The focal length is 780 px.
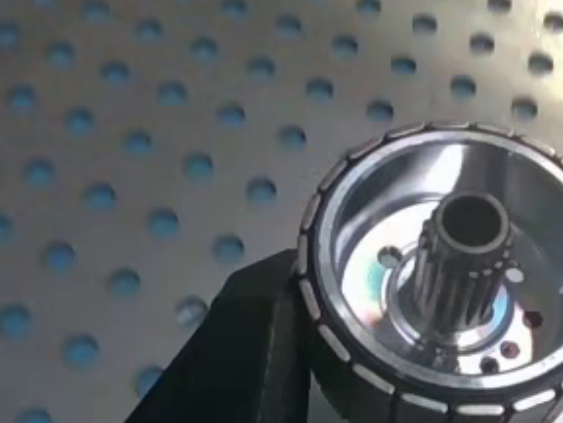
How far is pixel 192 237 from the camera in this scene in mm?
157

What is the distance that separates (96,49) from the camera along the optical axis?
184 mm

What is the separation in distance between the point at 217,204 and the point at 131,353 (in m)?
0.035

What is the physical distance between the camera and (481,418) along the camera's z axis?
8.0 cm

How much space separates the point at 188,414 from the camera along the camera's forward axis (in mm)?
72

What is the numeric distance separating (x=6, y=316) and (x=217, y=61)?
73 millimetres

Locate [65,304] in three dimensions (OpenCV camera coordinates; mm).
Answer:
(-40, 18, 150)

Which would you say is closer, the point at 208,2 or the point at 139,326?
the point at 139,326

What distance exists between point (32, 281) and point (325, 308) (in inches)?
3.31

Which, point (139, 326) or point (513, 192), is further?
point (139, 326)

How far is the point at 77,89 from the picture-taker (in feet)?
0.583

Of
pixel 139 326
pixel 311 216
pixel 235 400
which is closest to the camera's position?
pixel 235 400

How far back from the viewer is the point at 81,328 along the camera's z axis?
0.484 feet

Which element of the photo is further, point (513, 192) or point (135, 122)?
point (135, 122)

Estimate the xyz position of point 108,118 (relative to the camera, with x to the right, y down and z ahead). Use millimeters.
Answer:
(-38, -20, 173)

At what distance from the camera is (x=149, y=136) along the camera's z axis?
170 mm

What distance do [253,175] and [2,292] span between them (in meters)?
0.054

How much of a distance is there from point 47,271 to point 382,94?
0.081 metres

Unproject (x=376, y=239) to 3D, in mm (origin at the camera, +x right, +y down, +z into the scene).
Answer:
(12, 4, 99)

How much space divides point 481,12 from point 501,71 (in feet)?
0.065

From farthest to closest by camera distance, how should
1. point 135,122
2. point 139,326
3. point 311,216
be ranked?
point 135,122 → point 139,326 → point 311,216

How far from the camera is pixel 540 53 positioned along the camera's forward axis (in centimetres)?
18.0

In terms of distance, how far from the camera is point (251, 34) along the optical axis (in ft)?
0.608
